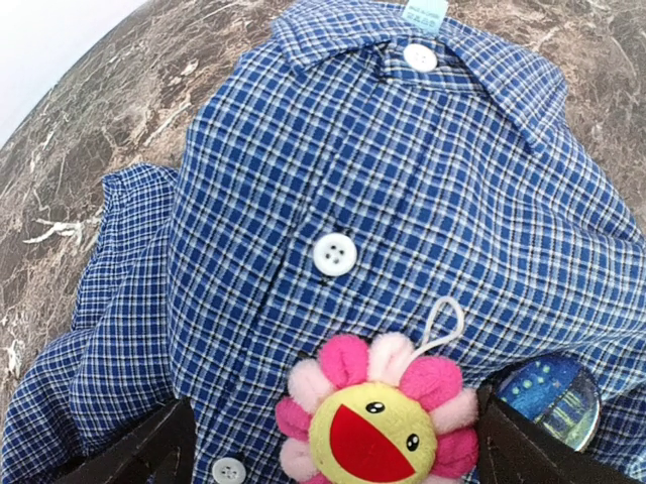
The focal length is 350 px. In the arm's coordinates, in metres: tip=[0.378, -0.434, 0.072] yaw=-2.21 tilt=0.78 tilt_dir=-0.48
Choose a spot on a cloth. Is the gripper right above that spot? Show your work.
Cloth: pixel (458, 180)
Where the gripper would land: (325, 423)
Error right in the image ~ 0.045 m
Error up in the image ~ 0.071 m
Image right, in the arm's axes = (cos(yaw), sin(yaw)) = (cos(-2.21), sin(-2.21)) = (-0.597, -0.803)
Image up, in the arm's axes = (-sin(yaw), cos(yaw)) = (0.803, -0.597)
Move = error right * image right + error up * image up = 0.045 * (-0.597, -0.803) + 0.071 * (0.803, -0.597) = (0.030, -0.079) m
Goal = tip + move = (0.378, -0.434) + (0.030, -0.079) = (0.408, -0.513) m
Length of the move = sqrt(0.030**2 + (-0.079)**2) = 0.085 m
Lined up (within 0.02 m)? 0.085 >= 0.02, so no
